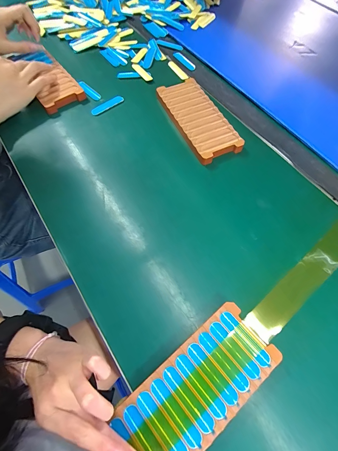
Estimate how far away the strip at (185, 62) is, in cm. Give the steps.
Opposite edges: (174, 52), (194, 70)
Actual span ≈ 5.3 cm
Span in pixels = √((194 - 174)² + (70 - 52)²) = 27 px
Focal length ≈ 250 px
Distance from the camera = focal length × actual span / span in pixels = 250 × 5.3 / 27 = 49.1 cm
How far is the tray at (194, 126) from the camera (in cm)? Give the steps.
Opposite edges: (160, 86), (211, 162)
Actual span ≈ 15.1 cm
Span in pixels = √((211 - 160)² + (162 - 86)²) = 92 px
Distance from the camera = focal length × actual span / span in pixels = 250 × 15.1 / 92 = 41.0 cm
